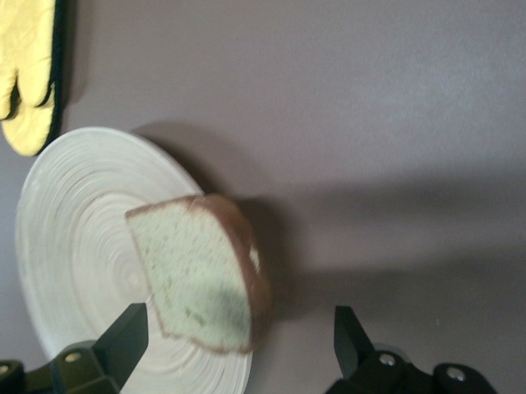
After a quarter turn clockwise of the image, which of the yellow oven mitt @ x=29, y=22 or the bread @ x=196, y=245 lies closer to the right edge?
the yellow oven mitt
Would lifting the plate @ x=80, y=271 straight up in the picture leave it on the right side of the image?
no
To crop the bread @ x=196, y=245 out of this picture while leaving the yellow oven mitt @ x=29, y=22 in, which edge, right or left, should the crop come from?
right
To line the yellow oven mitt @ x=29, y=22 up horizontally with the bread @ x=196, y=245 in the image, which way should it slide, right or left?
right
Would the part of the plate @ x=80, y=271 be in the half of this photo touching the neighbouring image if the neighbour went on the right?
no
